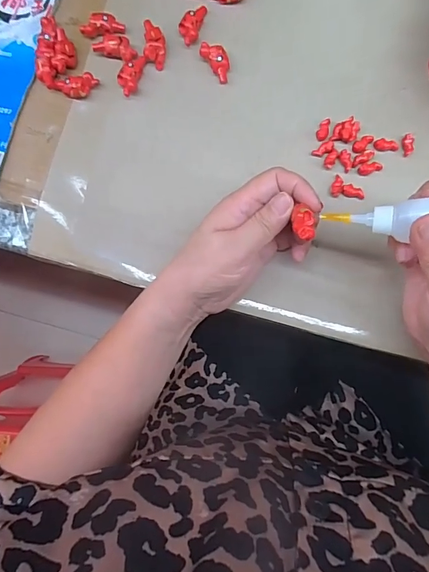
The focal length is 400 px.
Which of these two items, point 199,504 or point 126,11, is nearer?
point 199,504

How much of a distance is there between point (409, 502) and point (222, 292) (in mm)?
163

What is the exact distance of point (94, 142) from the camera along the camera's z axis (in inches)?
13.58

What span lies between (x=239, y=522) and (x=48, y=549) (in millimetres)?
92

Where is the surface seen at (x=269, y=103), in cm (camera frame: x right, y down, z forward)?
(4.7, -15.6, 33.8)

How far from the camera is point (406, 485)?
237mm

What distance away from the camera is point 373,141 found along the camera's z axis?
0.321 m

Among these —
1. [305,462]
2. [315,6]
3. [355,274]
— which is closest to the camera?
[305,462]

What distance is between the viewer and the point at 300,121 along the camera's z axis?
33.3 cm

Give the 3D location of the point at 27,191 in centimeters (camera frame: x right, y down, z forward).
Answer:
(-16.2, -8.2, 34.7)

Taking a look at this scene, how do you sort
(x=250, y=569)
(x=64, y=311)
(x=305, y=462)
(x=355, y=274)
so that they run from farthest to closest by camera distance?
1. (x=64, y=311)
2. (x=355, y=274)
3. (x=305, y=462)
4. (x=250, y=569)

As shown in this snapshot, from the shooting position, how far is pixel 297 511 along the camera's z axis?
0.211 metres

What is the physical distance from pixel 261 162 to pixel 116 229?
0.133m

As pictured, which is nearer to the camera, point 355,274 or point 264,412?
point 355,274

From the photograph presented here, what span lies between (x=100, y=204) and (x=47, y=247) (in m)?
0.059

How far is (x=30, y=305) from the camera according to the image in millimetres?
1188

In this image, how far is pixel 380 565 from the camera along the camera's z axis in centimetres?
18.9

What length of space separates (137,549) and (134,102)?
0.324 m

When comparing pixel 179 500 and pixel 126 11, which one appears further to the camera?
pixel 126 11

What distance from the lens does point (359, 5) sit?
344mm

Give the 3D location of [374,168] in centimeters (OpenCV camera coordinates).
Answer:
(12.8, -9.5, 31.8)

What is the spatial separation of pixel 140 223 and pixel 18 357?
102.1 centimetres

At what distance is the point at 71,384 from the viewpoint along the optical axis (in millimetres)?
301
